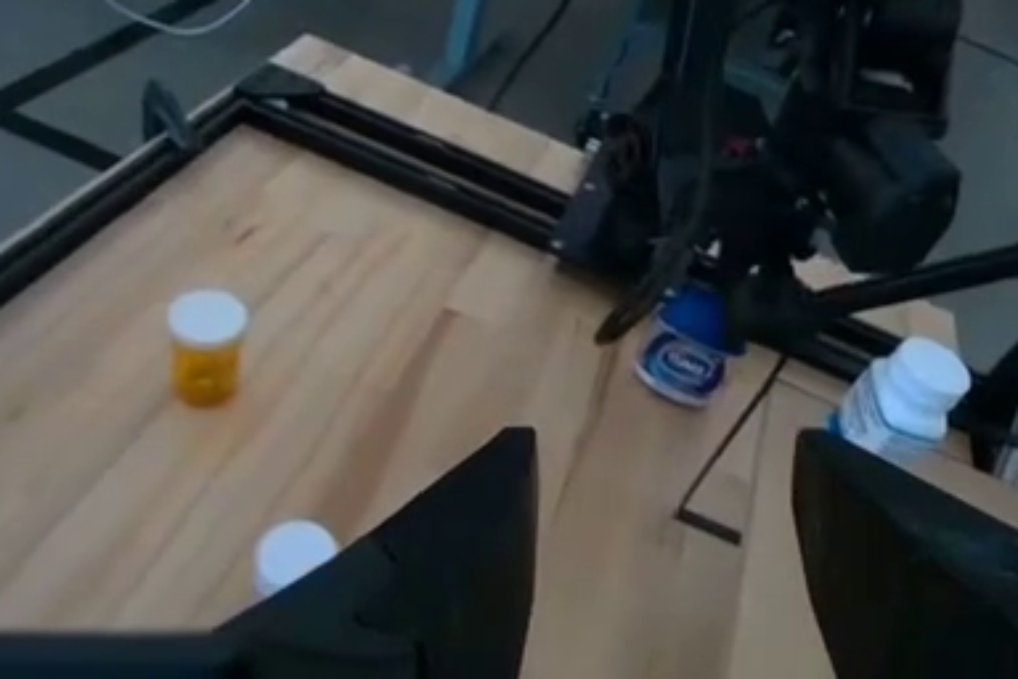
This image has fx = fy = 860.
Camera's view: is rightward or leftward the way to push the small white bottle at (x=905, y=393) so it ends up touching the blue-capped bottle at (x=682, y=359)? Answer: leftward
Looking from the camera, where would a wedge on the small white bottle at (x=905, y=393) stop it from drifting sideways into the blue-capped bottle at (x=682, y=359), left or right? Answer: left
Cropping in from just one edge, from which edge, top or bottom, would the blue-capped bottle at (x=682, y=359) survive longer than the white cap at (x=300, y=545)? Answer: bottom
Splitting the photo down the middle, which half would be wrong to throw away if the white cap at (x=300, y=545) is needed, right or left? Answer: left
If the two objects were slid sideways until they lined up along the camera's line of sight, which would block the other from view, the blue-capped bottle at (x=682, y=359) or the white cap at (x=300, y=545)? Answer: the white cap
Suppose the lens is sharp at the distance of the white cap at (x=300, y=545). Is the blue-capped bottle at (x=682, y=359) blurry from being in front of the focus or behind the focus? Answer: behind the focus
